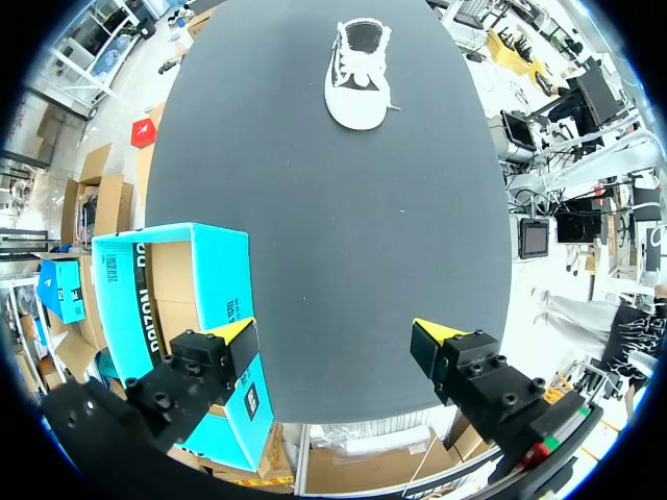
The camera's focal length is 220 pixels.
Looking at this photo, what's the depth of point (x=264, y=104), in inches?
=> 12.2in.
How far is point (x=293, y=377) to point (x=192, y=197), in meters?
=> 0.346m.
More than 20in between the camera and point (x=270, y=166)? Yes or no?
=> No.
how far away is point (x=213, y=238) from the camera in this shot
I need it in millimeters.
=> 203mm.
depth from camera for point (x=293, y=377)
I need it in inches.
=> 12.4in.
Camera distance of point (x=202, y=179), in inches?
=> 12.1in.
